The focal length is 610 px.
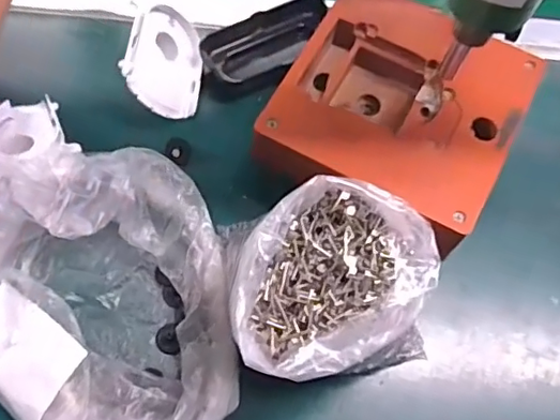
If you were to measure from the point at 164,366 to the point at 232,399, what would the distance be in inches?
2.04

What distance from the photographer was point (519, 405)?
403mm

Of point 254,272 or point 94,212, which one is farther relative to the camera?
point 94,212

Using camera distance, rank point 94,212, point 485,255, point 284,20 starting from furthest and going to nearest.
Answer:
1. point 284,20
2. point 485,255
3. point 94,212

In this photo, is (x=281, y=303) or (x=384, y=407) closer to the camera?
(x=281, y=303)

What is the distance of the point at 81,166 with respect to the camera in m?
0.381

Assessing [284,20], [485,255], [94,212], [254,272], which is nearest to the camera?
[254,272]

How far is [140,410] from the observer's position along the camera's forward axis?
364 mm

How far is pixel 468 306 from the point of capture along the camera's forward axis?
0.423 metres

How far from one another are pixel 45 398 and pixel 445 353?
25.8cm

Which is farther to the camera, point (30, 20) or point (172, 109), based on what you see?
point (30, 20)

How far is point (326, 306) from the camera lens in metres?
0.335

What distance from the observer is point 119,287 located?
41.5 cm

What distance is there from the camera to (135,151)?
1.309ft

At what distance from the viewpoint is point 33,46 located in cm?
51.6

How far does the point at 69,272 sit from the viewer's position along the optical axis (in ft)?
1.360

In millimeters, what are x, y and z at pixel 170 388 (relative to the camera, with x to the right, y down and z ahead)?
(-68, 111, 375)

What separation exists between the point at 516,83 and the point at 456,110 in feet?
0.164

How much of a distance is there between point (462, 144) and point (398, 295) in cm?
11.9

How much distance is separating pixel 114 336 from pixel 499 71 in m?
0.316

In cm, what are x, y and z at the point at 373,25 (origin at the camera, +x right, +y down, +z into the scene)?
(6.5, -13.0, 43.1)

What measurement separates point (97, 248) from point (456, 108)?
0.260 metres

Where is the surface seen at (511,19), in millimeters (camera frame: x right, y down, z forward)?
(117, -96, 311)
